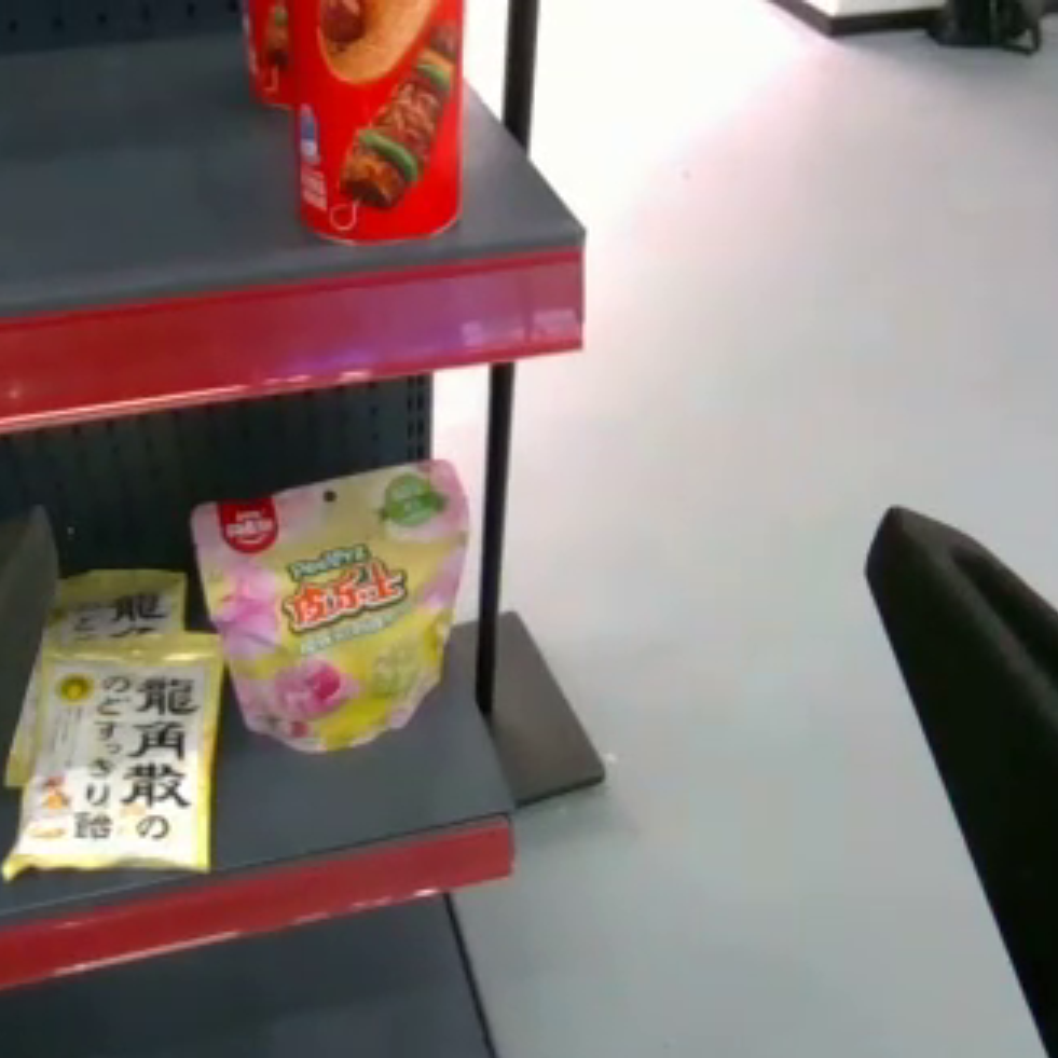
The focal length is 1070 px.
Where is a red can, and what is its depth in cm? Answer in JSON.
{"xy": [360, 173], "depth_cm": 39.5}
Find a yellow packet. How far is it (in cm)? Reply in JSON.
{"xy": [114, 797], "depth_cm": 70.7}
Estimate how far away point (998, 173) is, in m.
2.55
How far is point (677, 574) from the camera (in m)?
1.62
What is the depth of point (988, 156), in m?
2.60
